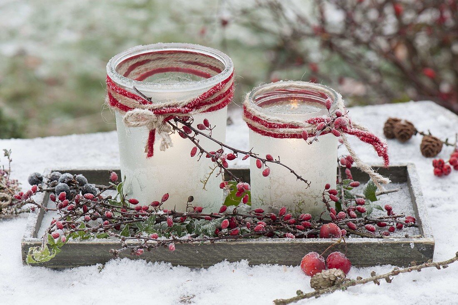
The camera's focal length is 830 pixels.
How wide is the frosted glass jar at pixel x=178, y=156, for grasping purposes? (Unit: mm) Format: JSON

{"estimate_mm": 106}

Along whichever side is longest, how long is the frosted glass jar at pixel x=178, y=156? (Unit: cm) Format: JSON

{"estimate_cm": 16.0}

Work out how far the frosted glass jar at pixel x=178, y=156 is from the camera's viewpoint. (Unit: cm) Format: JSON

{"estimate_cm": 79.2}

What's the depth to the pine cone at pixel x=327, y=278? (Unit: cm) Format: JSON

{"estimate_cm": 73.8}

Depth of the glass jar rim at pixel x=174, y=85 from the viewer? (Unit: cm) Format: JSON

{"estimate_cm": 75.9}

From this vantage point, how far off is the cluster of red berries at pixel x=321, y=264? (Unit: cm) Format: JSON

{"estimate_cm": 75.3}

